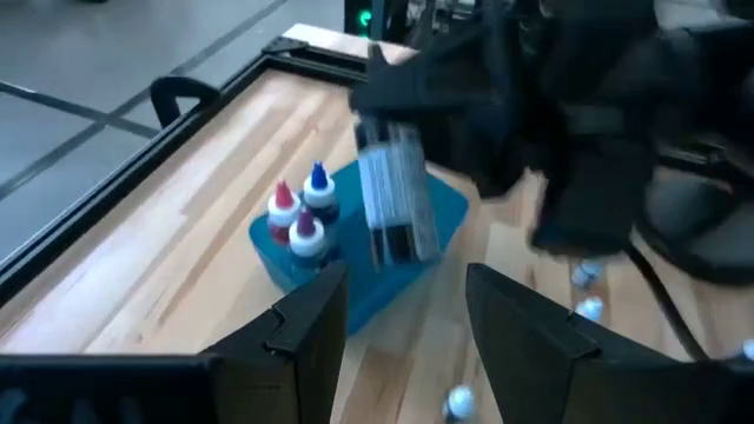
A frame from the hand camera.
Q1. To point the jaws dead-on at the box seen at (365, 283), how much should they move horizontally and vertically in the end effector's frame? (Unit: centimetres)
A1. To center the box seen at (365, 283) on the tool axis, the gripper moves 2.4 cm left and 13.1 cm down.

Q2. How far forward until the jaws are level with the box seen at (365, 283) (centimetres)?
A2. That'd be 22.6 cm.

